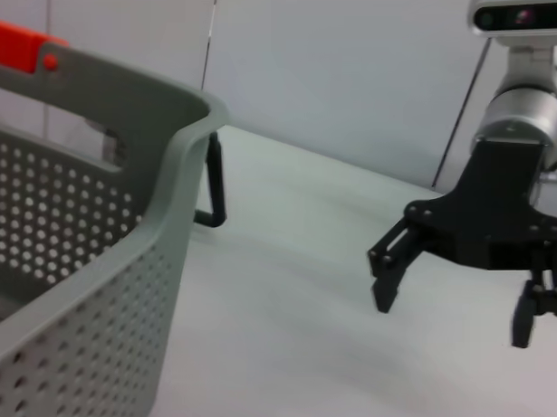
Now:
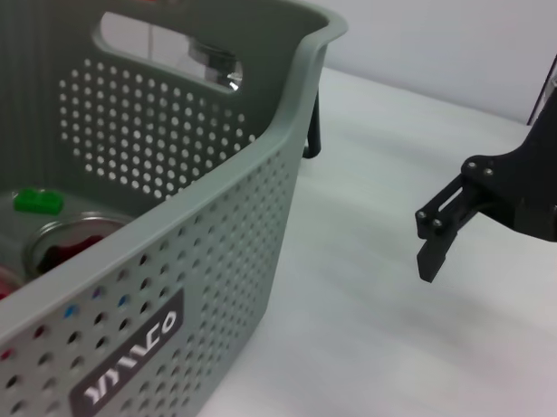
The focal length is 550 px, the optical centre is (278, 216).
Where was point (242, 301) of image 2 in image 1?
[115, 408]
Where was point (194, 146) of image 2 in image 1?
[78, 225]
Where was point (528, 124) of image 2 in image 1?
[433, 186]
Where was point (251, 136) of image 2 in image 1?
[138, 216]
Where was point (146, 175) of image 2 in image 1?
[25, 253]
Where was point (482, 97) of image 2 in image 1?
[388, 161]
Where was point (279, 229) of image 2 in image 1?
[163, 320]
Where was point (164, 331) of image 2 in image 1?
out of view
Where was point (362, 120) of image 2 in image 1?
[273, 184]
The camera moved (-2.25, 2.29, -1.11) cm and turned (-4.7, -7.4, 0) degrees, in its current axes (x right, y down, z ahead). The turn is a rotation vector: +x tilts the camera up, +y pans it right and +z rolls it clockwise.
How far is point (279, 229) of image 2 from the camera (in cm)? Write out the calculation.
Same point in image 1: (163, 320)
Lens distortion: small
With the camera's turn undone = (163, 320) rotated by (4.7, 7.4, 0) degrees = (237, 272)
Shift in y = 272 − 229 = 43 px
Pixels from centre = 272 − 216 = 56 px
Depth = (focal length × move down − pixels from centre × move ahead) ÷ shift = (550 × 2.29 − 56 × (-1.11)) ÷ 43 = (1259.5 − (-62.16)) ÷ 43 = 1321.66 ÷ 43 = 30.7 cm
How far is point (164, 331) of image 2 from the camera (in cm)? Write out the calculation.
Same point in image 1: out of view, so can't triangulate
Depth ≈ 20.7 cm
